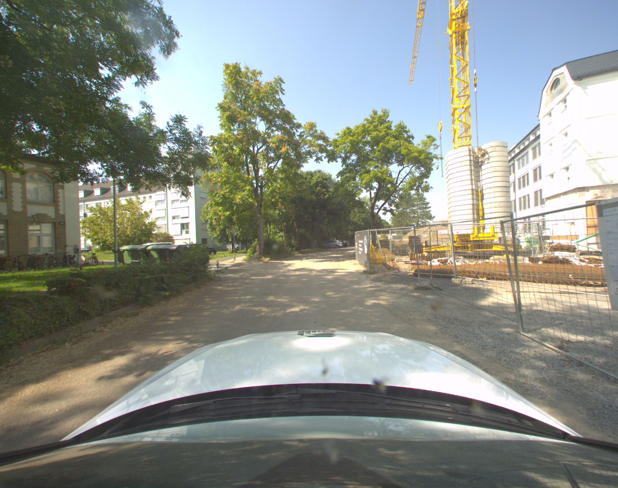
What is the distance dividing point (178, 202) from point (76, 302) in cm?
4780

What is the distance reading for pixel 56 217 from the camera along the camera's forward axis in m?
16.8

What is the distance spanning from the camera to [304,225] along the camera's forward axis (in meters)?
30.9

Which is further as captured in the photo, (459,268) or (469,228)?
(469,228)

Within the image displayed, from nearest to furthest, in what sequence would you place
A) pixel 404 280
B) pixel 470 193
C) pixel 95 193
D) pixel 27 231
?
1. pixel 404 280
2. pixel 470 193
3. pixel 27 231
4. pixel 95 193

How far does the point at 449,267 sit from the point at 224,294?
8.61 m

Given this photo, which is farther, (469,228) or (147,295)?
(469,228)

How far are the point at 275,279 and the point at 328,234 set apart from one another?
132 feet

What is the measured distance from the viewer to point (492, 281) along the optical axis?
23.7 ft

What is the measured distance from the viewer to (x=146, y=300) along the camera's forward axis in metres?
5.47

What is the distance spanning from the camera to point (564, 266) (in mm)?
8186

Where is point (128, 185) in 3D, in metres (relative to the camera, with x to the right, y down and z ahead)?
(-5.86, -1.79, 7.33)

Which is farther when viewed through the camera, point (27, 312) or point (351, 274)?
point (351, 274)

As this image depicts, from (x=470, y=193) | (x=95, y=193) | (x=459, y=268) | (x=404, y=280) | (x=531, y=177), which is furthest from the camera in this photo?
(x=95, y=193)

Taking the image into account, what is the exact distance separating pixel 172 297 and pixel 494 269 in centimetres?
1061

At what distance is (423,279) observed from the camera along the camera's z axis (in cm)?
849

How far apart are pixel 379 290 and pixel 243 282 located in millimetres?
4915

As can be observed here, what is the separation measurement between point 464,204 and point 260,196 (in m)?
14.0

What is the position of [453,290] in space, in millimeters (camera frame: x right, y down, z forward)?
(4162, 1399, 6845)

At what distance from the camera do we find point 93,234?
99.1ft

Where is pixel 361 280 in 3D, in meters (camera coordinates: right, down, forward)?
(1.82, 1.41, 8.75)

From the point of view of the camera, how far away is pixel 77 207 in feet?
58.3

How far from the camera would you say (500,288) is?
275 inches
